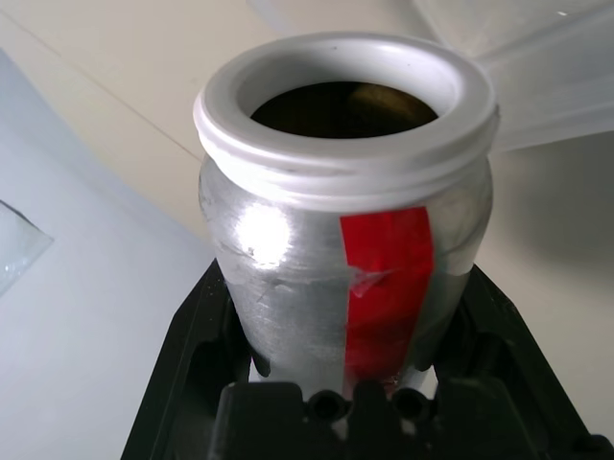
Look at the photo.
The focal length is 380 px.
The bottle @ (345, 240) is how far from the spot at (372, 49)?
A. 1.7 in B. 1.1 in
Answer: A
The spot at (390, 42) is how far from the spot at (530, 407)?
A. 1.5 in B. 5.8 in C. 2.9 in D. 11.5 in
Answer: C
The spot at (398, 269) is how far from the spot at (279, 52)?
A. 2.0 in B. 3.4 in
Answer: A
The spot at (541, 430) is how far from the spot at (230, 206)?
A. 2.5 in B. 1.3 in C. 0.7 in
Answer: A
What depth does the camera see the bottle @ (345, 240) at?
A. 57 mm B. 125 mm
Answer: A
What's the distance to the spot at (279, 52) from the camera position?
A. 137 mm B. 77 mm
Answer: B
